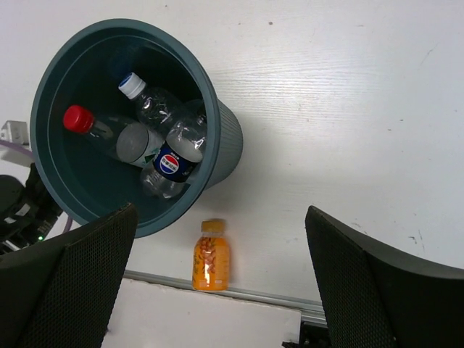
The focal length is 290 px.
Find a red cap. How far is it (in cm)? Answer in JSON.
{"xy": [77, 119], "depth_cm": 33.5}
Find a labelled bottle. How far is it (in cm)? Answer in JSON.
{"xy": [119, 137], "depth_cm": 39.4}
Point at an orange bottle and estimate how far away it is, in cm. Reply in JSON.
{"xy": [212, 255], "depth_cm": 47.9}
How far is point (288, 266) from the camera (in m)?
0.51
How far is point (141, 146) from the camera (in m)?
0.41
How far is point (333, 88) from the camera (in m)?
0.47
